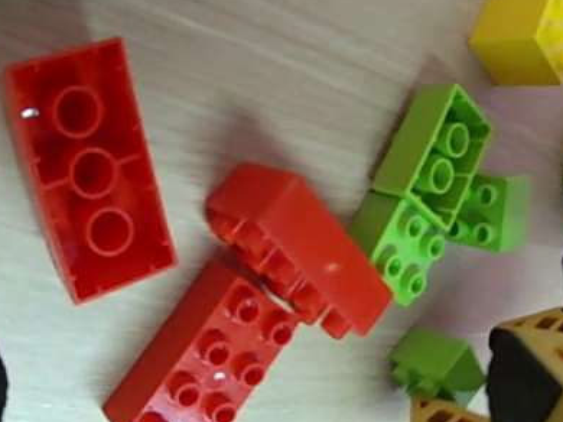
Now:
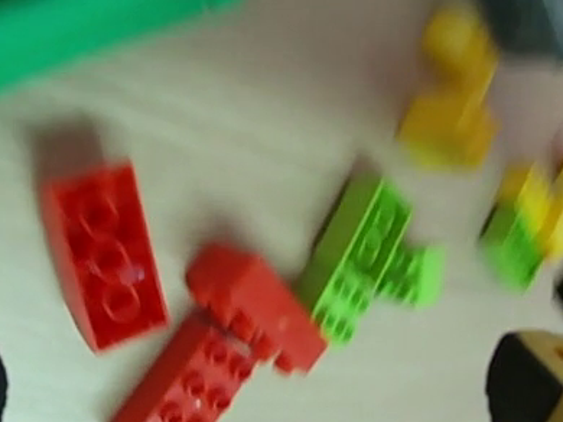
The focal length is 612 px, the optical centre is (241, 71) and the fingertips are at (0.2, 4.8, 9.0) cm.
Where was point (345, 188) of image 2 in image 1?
[408, 103]
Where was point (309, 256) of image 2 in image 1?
[367, 186]
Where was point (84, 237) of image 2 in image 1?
[56, 140]
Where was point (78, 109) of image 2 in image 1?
out of view
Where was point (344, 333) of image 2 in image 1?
[411, 284]
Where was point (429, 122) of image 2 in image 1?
[505, 26]
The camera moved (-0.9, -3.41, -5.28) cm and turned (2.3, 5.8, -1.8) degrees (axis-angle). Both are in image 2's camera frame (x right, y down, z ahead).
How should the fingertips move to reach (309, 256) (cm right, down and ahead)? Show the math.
In image 1: (367, 186)
Lens distortion: too large to triangulate
Estimated depth ≈ 28.1 cm
Right of the camera ≈ 3.2 cm
Down from the camera ≈ 8.8 cm
From the fingertips = (right, down, depth) - fingertips = (3.2, 8.8, 28.1) - (0.2, 4.8, 9.0) = (3.0, 4.0, 19.1) cm
Is that point where the fingertips would close? no
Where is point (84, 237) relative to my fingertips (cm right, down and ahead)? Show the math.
In image 1: (56, 140)
Lens distortion: small
With the camera's turn undone = (56, 140) rotated by (-2.3, -5.8, 1.8) degrees = (-18, 161)
Shift in x = -18 - 84 = -102 px
Pixels from centre = -18 - 241 = -259 px
Depth = (focal length · move right - pixels from centre · move ahead) / shift = (612 · (-0.9) - (-259) · (-5.28)) / (-102) = (-550.8 - 1367.52) / (-102) = -1918.32 / (-102) = 18.8 cm
Right of the camera ≈ -5.1 cm
Down from the camera ≈ 5.4 cm
From the fingertips = (right, down, depth) - fingertips = (-5.1, 5.4, 18.8) - (0.2, 4.8, 9.0) = (-5.3, 0.6, 9.8) cm
Is that point where the fingertips would close? no
